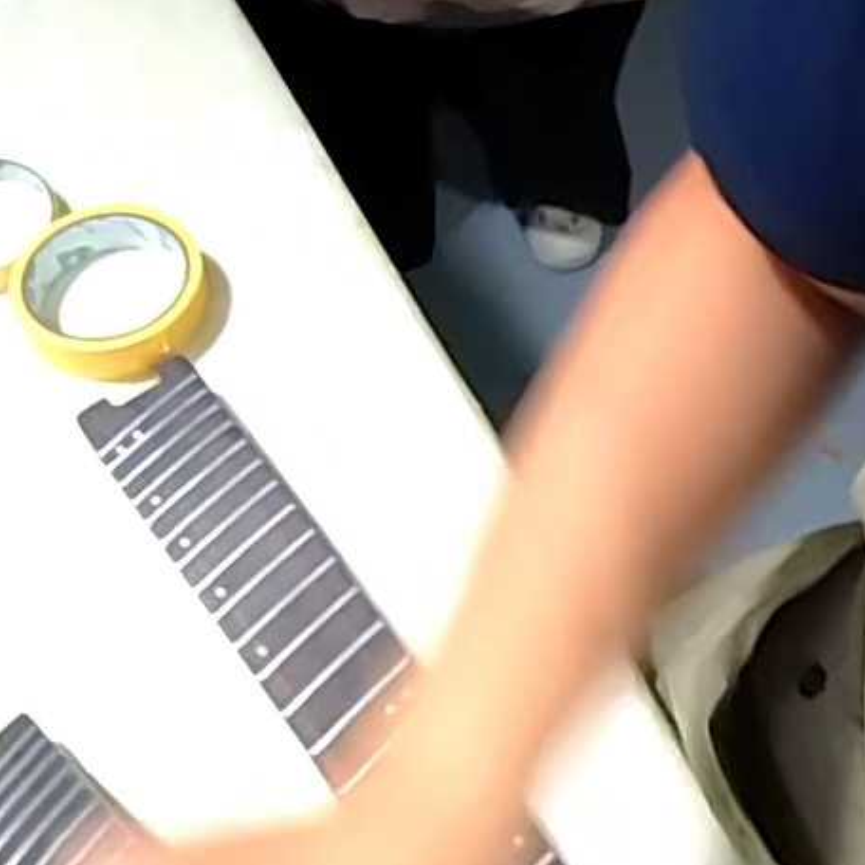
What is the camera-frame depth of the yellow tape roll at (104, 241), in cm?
53.6
